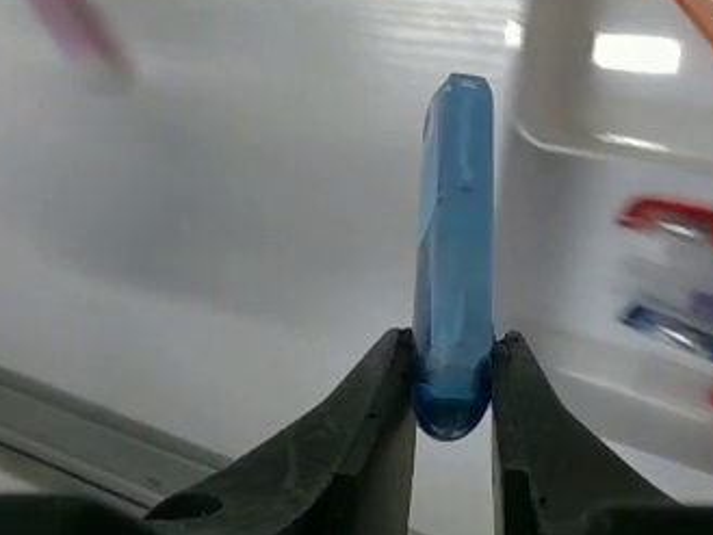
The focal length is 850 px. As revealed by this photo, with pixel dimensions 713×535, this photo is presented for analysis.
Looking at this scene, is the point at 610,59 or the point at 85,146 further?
the point at 85,146

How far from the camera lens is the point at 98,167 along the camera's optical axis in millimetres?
466

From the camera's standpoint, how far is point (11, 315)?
0.535 meters

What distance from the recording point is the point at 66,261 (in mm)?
496

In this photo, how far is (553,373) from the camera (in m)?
0.330

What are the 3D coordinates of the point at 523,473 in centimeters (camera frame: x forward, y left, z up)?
(8.4, -1.7, -2.0)

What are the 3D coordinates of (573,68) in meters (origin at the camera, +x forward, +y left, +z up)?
(0.299, -0.078, 0.072)

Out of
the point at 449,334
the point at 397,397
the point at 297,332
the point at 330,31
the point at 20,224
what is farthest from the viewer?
the point at 20,224

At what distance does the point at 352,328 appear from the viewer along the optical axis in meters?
0.391

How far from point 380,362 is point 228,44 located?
304 mm

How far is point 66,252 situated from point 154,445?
11.6cm

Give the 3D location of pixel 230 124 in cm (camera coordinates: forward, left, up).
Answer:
(40.8, 5.7, 6.7)

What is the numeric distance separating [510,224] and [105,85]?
9.34 inches

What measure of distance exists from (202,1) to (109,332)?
0.189 meters

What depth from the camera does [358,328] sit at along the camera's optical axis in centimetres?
38.8

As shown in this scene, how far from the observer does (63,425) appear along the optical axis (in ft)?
1.736

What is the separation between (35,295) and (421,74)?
28.6 cm

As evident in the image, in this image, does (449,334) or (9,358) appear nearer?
(449,334)

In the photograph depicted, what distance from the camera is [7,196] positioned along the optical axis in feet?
1.686

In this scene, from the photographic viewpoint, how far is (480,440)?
14.30 inches

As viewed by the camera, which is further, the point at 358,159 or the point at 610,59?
the point at 358,159

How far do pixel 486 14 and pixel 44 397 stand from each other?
0.358 meters

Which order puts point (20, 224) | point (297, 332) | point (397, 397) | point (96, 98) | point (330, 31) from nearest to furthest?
point (397, 397) < point (330, 31) < point (297, 332) < point (96, 98) < point (20, 224)
